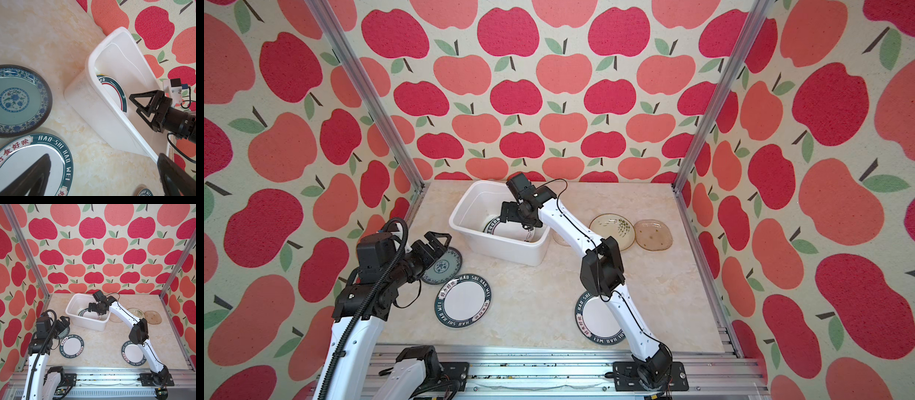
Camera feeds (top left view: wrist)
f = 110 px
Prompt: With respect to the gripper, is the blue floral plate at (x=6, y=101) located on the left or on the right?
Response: left

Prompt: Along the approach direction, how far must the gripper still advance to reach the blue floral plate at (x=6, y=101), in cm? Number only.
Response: 15.4

